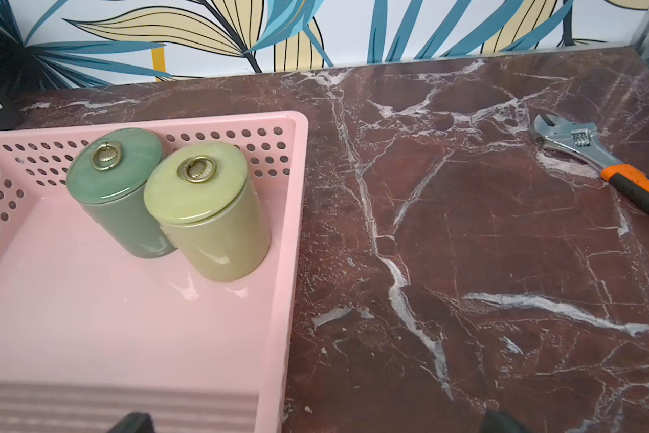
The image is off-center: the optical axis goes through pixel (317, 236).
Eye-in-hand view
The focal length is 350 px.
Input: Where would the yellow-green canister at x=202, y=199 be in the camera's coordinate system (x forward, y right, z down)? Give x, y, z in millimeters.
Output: (241, -78, -21)
